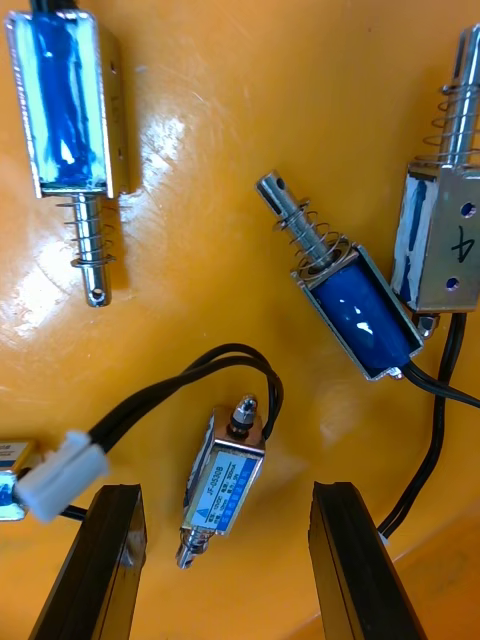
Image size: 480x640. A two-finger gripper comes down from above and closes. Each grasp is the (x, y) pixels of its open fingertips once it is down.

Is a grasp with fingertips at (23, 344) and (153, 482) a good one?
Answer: Yes

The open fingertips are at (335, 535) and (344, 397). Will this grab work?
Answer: No

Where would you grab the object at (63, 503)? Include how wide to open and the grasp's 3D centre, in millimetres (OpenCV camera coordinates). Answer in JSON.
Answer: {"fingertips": [[115, 345], [140, 457]], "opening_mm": 32, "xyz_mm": [-25, 23, 94]}

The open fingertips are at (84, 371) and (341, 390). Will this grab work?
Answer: No

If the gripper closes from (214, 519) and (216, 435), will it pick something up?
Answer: No

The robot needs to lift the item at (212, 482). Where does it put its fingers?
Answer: [[150, 459], [274, 500]]

